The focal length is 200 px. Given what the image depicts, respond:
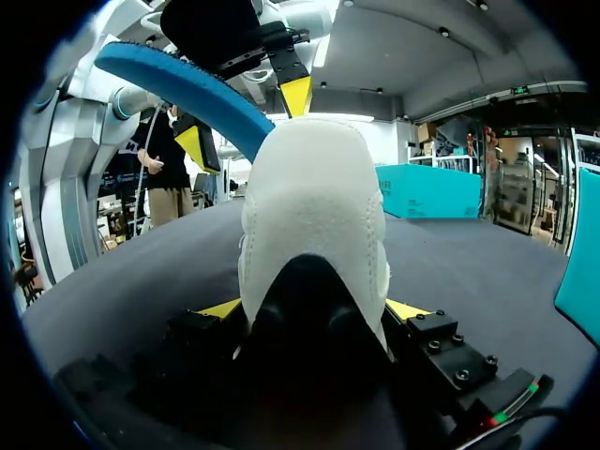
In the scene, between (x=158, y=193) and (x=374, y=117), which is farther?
(x=374, y=117)

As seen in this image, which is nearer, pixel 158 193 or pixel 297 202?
pixel 297 202

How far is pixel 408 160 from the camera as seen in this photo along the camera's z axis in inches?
180.48

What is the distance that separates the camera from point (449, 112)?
3.023m

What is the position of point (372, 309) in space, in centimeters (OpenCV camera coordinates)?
(2.5, 3.5, 7.9)

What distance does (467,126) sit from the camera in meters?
2.256

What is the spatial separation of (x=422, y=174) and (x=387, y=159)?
4.949 metres

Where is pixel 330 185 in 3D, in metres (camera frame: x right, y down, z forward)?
(0.006, -0.018, 0.075)

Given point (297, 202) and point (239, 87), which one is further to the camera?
point (239, 87)

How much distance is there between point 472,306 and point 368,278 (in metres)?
0.128

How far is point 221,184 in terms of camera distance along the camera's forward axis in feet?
6.697

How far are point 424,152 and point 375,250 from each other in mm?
5172

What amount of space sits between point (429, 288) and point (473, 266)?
9.5 cm

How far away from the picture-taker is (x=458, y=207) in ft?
1.484

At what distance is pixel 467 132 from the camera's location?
88.68 inches

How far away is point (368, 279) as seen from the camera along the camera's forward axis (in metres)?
0.078

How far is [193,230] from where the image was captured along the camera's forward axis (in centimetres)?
38.0

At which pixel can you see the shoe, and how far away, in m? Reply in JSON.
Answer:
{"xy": [314, 207], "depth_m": 0.073}
